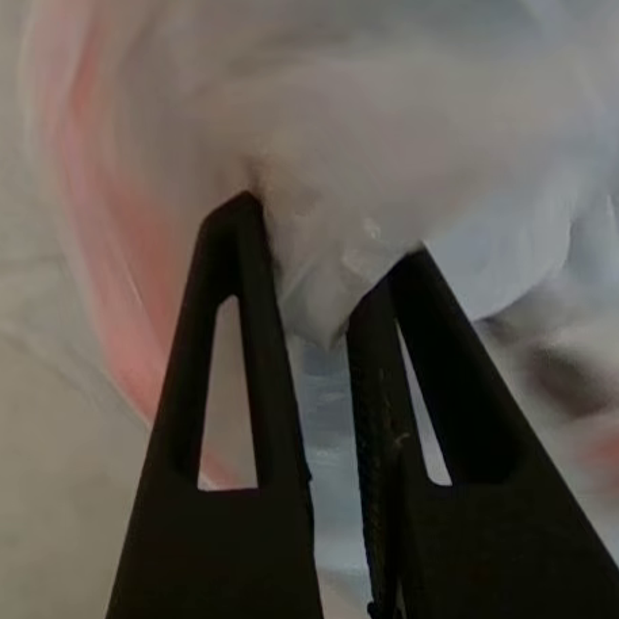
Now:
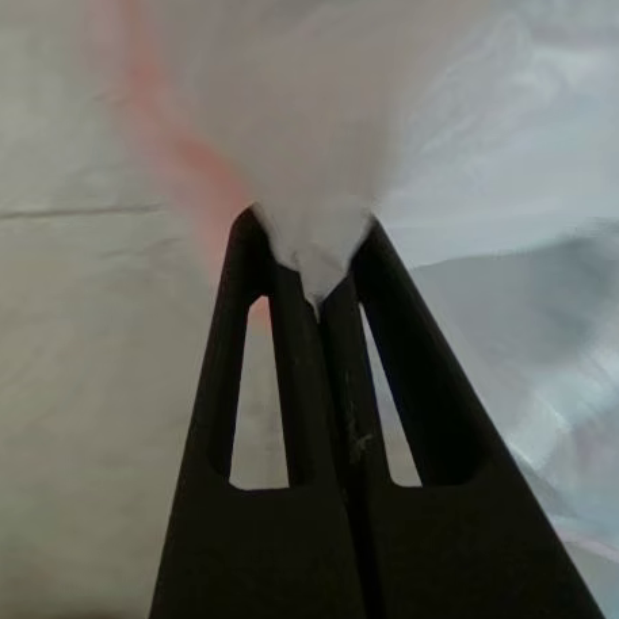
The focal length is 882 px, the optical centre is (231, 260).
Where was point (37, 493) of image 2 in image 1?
out of view
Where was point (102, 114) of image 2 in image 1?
out of view
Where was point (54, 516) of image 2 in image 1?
out of view
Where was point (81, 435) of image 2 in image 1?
out of view
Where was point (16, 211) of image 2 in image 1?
out of view
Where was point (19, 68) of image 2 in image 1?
out of view
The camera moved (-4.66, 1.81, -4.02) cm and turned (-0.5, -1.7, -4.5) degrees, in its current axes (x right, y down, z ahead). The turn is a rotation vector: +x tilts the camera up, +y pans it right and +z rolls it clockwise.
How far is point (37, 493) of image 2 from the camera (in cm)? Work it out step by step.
In image 1: out of view, so can't triangulate
Estimated depth ≈ 49.8 cm
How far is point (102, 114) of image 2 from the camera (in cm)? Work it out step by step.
In image 1: out of view, so can't triangulate
Estimated depth ≈ 41.6 cm
